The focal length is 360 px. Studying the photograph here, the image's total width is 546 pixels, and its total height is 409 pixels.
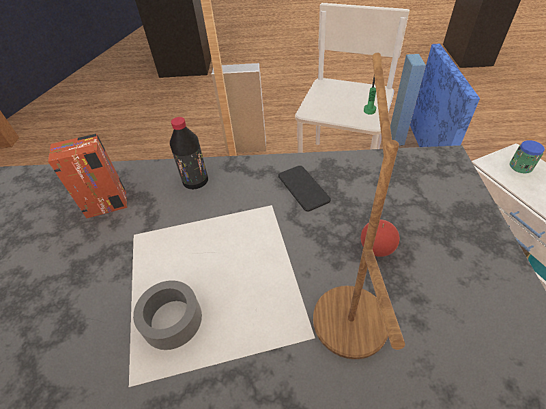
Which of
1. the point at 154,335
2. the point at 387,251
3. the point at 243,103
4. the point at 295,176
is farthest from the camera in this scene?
the point at 243,103

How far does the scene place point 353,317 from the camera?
0.615 metres

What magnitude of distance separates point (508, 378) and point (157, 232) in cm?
70.4

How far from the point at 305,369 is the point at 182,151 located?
20.17 inches

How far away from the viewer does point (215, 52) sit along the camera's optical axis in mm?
1769

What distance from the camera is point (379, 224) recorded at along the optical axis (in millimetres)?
699

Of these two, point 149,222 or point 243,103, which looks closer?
point 149,222

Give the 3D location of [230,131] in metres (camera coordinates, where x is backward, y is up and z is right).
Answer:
(-2.114, 0.431, -0.251)

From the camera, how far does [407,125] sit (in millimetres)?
2196

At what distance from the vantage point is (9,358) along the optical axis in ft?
2.068

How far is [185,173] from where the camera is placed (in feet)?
2.800

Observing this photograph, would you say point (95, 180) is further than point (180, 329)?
Yes

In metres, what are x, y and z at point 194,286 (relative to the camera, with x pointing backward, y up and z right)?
(-0.706, -0.161, -0.153)

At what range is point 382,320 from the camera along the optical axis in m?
0.626

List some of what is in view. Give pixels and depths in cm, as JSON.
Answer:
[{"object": "bolt", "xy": [370, 105], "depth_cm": 45.0}, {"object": "phone", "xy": [304, 188], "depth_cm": 86.1}, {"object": "box", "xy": [88, 175], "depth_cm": 76.6}, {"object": "bottle", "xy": [188, 155], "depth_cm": 81.5}]

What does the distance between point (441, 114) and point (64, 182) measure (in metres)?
1.860

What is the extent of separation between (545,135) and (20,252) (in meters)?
2.802

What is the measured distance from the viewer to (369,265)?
0.440 meters
